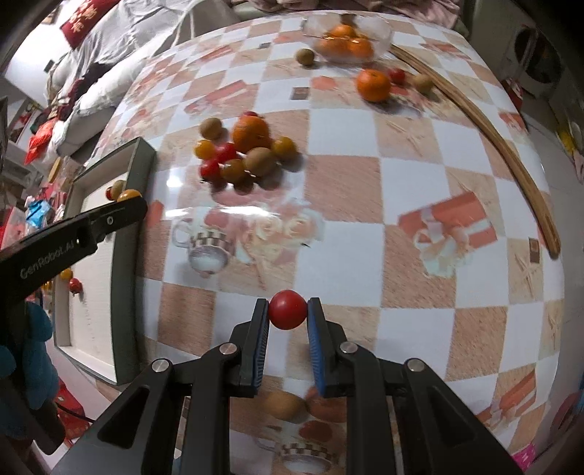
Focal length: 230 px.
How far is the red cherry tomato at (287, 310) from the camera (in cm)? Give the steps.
Actual size ≈ 2.1 cm
Opposite edges: (287, 289), (287, 330)
Size in the image = 330 − 289 = 41 px
Distance from the camera = focal length × actual size / size in the image = 230 × 2.1 / 41 = 11.8 cm
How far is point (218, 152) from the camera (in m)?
0.193
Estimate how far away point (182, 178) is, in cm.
22.0
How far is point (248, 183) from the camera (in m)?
0.198
